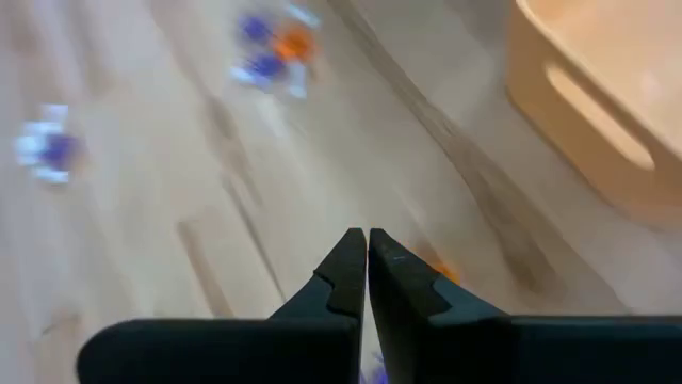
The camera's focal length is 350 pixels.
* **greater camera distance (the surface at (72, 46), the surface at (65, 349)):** The surface at (72, 46).
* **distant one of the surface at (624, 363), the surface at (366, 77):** The surface at (366, 77).
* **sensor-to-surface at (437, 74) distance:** 204 millimeters.
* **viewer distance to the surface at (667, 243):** 159 millimeters.
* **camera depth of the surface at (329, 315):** 58 millimeters.
